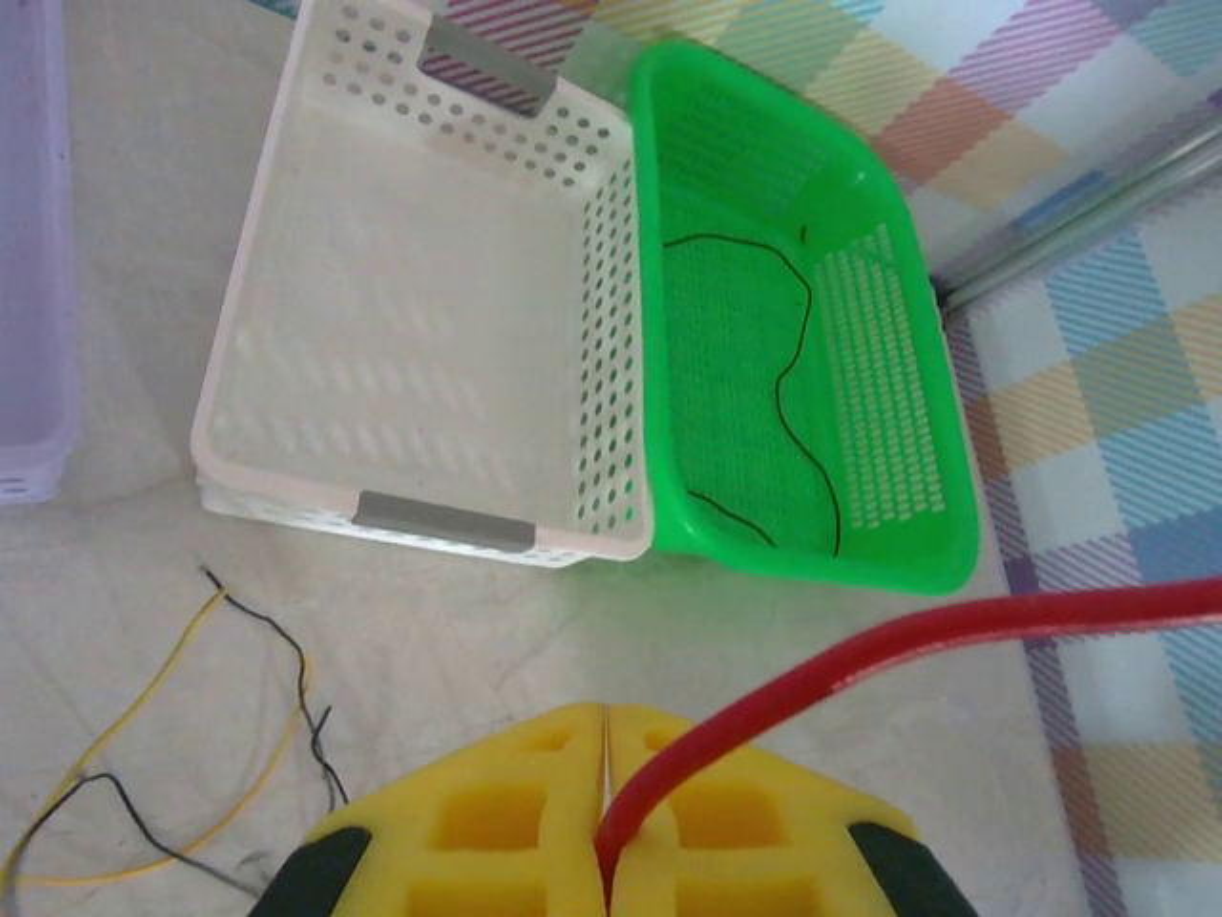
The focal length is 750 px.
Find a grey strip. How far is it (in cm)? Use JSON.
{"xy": [379, 511], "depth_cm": 30.4}
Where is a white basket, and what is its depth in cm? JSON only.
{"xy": [422, 383], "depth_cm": 42.6}
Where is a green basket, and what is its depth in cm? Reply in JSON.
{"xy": [808, 449], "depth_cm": 57.4}
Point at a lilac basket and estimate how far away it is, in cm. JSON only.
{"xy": [35, 362], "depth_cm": 32.9}
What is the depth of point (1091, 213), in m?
0.70
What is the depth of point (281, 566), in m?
0.36
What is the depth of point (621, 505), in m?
0.39
